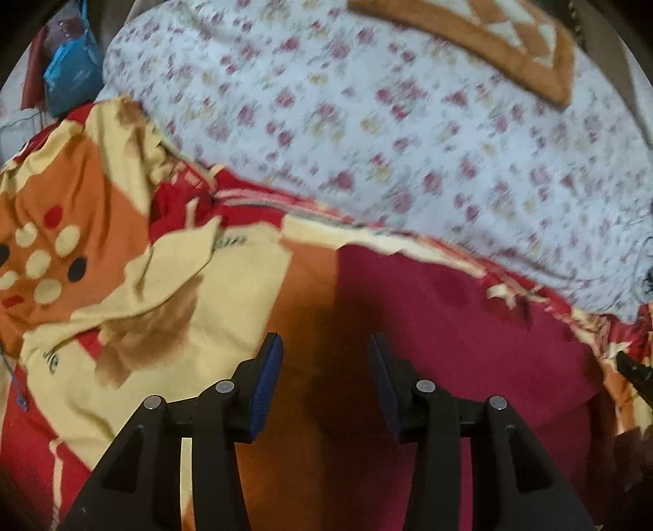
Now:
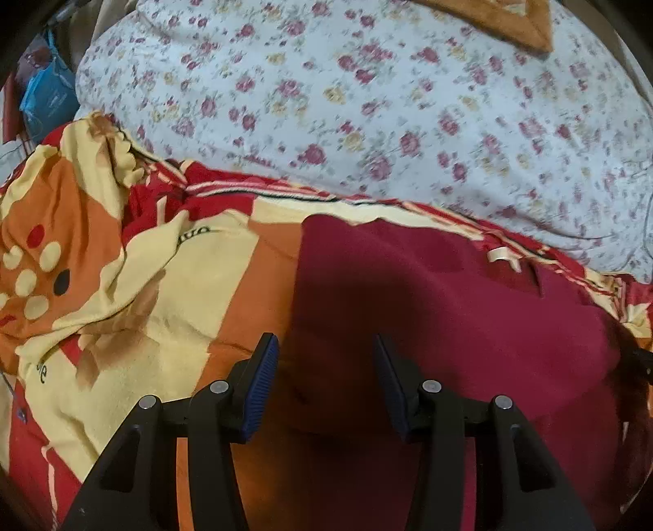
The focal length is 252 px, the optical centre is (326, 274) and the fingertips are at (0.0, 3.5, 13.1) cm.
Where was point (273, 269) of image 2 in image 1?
[306, 288]
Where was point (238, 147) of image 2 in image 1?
[271, 161]
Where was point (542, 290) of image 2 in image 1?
[531, 324]
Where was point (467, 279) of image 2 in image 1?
[470, 312]
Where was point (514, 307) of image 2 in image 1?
[507, 339]
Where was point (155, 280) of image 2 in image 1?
[190, 284]
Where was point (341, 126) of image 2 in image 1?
[373, 157]
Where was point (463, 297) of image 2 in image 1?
[466, 327]
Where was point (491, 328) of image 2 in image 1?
[487, 355]
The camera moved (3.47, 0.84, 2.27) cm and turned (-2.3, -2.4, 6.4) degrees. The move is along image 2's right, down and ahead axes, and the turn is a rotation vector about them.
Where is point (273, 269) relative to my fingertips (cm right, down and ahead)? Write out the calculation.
In image 1: (306, 288)
Lens distortion: small
With the camera's turn undone = (306, 288) rotated by (2.3, 2.4, -6.4) degrees = (318, 279)
Shift in x = 318 - 273 = 45 px
Pixels from centre = 318 - 326 = -8 px
Depth = (focal length * move right - pixels from centre * move ahead) / shift = (252 * 3.47 - (-8) * 2.27) / 45 = (874.44 - (-18.16)) / 45 = 892.6 / 45 = 19.8 cm
Right of the camera = (x - centre x) * depth / focal length = (273 - 326) * 19.8 / 252 = -4.2 cm
Down from the camera = (y - centre y) * depth / focal length = (269 - 274) * 19.8 / 252 = -0.4 cm
Offset = (right, down, depth) - fingertips = (-4.2, -0.4, 19.8) - (0.0, 3.5, 13.1) = (-4.2, -3.9, 6.7) cm
Is that point where the fingertips would close? no
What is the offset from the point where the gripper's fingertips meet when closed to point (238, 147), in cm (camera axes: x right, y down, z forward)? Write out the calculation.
In image 1: (271, 161)
Lens distortion: too large to triangulate
Depth ~ 27.0 cm
Right of the camera ~ -11.0 cm
Down from the camera ~ -15.7 cm
Offset = (right, down, depth) - fingertips = (-11.0, -15.7, 27.0) - (0.0, 3.5, 13.1) = (-11.0, -19.2, 13.9) cm
Is that point where the fingertips would close? no
